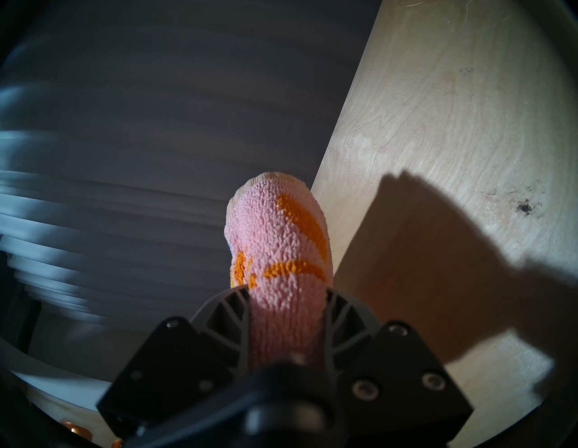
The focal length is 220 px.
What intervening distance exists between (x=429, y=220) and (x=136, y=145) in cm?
101.0

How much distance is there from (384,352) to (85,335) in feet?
9.223

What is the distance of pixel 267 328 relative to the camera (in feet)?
0.283

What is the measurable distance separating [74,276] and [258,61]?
183.4cm

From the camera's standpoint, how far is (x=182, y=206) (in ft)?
3.388

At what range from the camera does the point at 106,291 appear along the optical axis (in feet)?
4.735

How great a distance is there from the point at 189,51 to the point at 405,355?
34.74 inches

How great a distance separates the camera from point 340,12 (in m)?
0.581

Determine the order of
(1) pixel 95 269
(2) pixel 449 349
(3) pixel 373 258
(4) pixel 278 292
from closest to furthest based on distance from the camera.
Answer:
(4) pixel 278 292, (2) pixel 449 349, (3) pixel 373 258, (1) pixel 95 269

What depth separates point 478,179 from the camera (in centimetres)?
12.0

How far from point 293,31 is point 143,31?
0.480 metres

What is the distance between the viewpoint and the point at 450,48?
0.442ft

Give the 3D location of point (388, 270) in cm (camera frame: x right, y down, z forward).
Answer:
(9.2, 4.4, 19.3)

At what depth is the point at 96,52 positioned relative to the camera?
547 mm

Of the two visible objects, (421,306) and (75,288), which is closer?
(421,306)

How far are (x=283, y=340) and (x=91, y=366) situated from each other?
267.9cm

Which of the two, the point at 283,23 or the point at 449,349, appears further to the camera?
the point at 283,23

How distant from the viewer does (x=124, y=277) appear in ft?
4.439

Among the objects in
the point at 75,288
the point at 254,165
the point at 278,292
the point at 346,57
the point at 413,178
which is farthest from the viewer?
the point at 75,288

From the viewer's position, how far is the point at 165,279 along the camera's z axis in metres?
1.390

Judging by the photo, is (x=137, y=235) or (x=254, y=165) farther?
(x=137, y=235)

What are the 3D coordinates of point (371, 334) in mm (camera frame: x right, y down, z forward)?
(30, 40, 74)

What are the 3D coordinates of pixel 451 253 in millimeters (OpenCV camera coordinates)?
(111, 21, 135)
